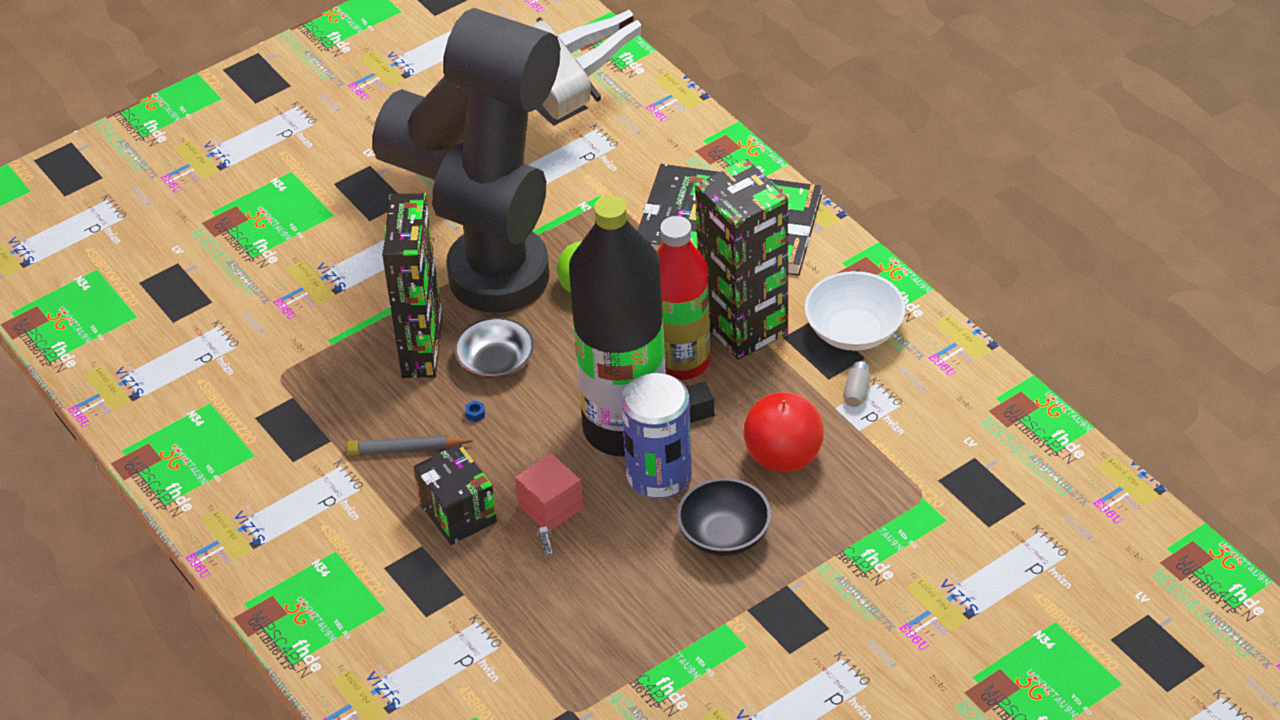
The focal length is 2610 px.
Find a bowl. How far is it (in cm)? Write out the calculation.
Position in the image: (854, 310)
Opposite edges: (805, 311), (904, 311)
Size in the image = 904 − 805 = 99 px
Physical size ≈ 10.4 cm
Distance = focal length × physical size / size in the image = 2610 × 10.4 / 99 = 274.2 cm
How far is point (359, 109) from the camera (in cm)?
302.9
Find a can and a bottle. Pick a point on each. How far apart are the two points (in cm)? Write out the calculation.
Can: at (657, 435), depth ≈ 253.9 cm
Bottle: at (614, 319), depth ≈ 250.6 cm
Offset across the image ≈ 12.0 cm
Depth offset = 253.9 − 250.6 = 3.3 cm
Distance = √(offset across the image² + depth offset²) = √(12.0² + 3.3²) = 12.4 cm
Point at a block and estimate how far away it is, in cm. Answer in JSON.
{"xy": [700, 402], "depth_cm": 266.5}
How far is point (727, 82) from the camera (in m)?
4.077
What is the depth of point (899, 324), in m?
2.715
